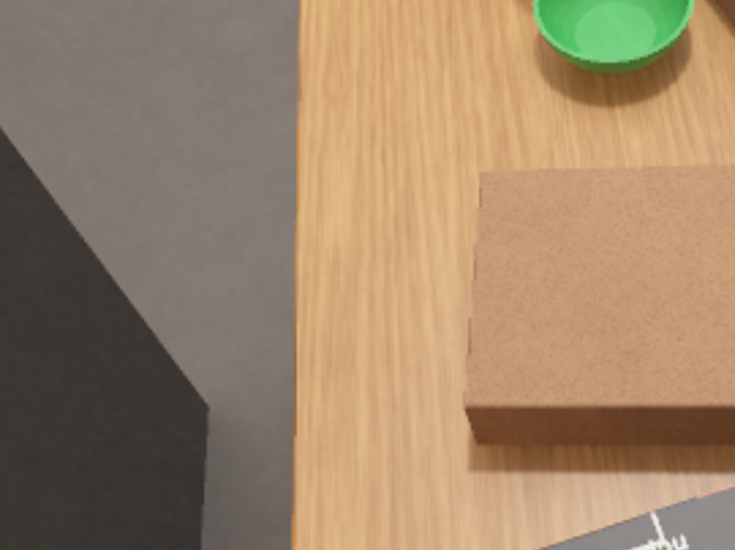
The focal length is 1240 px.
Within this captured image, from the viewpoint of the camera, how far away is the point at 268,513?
1.504 meters

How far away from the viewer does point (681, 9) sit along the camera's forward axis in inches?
26.30

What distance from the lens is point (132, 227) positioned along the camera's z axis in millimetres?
1757

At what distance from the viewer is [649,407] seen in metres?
0.534

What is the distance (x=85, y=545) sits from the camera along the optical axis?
118.7 centimetres
